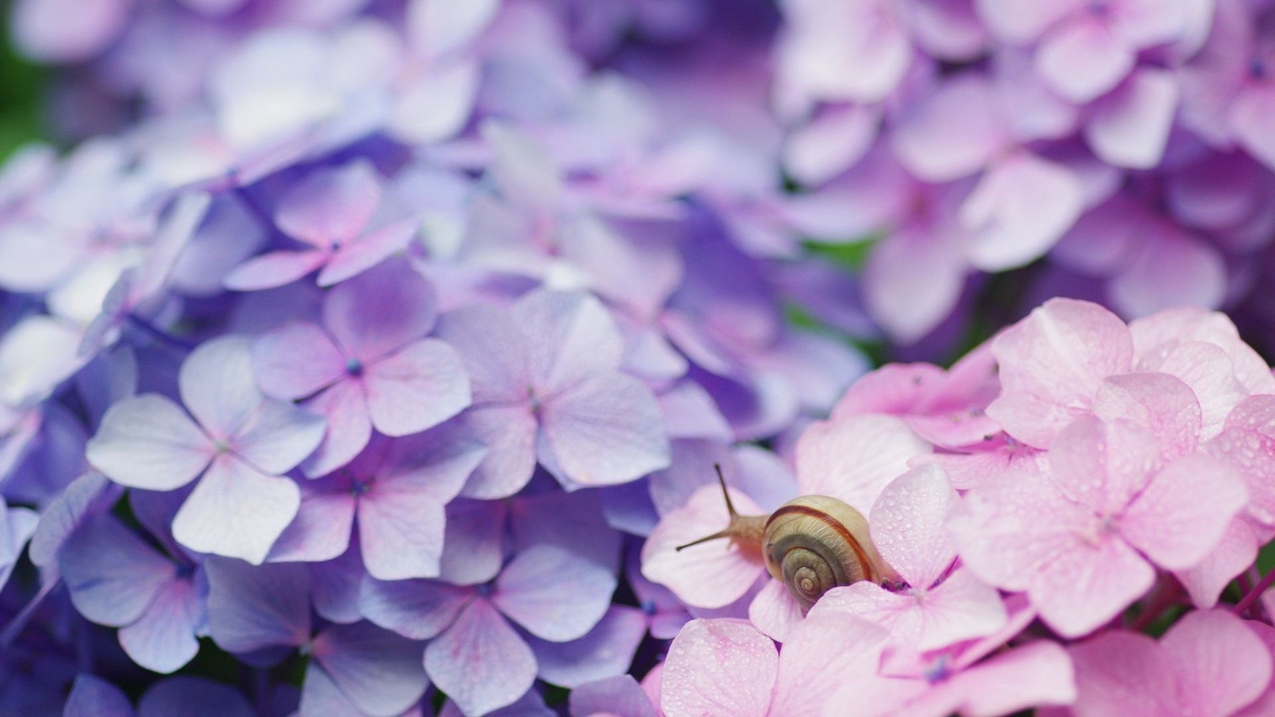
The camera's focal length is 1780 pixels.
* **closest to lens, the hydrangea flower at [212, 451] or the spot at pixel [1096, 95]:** The hydrangea flower at [212, 451]
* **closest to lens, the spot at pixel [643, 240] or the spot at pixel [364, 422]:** The spot at pixel [364, 422]
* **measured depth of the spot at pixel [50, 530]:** 22.7 cm
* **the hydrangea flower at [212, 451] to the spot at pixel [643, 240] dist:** 8.4 cm
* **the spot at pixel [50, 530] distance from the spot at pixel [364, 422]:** 4.2 cm
